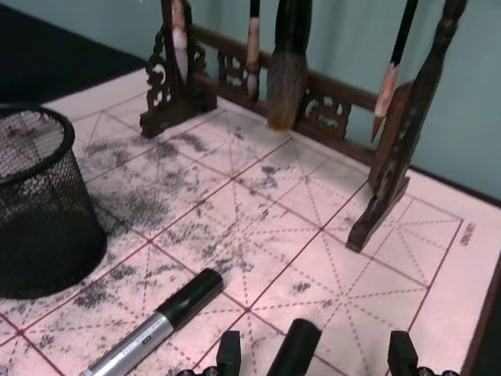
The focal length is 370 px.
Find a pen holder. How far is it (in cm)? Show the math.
Pixel: (53, 237)
Endpoints: (53, 111), (53, 293)
Apparent span = 293 − 111 = 182 px
Physical span ≈ 12.1 cm
Distance = focal length × physical span / apparent span = 370 × 12.1 / 182 = 24.6 cm
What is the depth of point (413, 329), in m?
0.260
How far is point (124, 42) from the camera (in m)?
0.543
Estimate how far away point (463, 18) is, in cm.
31.9
